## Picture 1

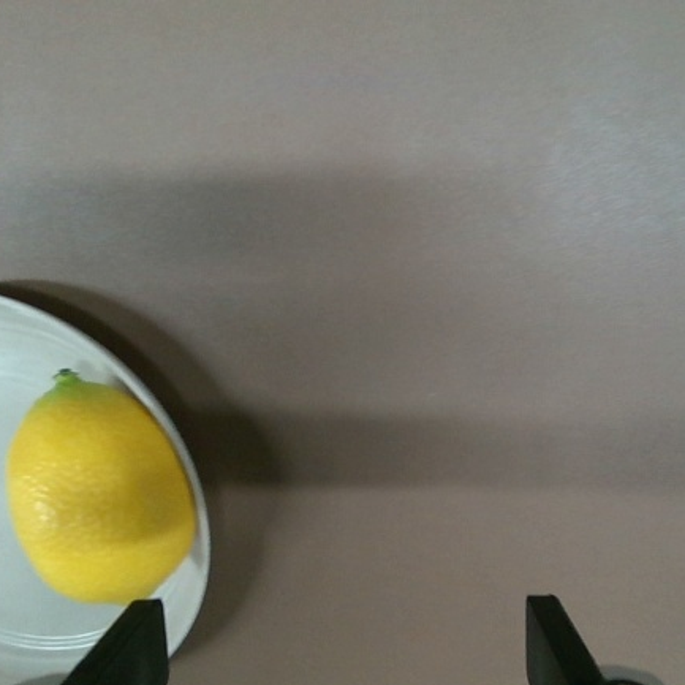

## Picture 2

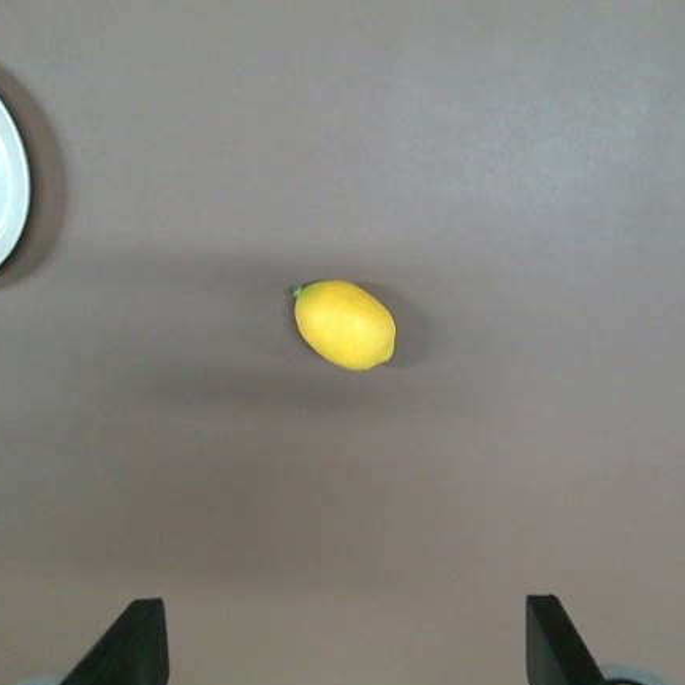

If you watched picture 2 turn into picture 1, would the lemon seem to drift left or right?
Left.

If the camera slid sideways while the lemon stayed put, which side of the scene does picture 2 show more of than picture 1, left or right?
Left.

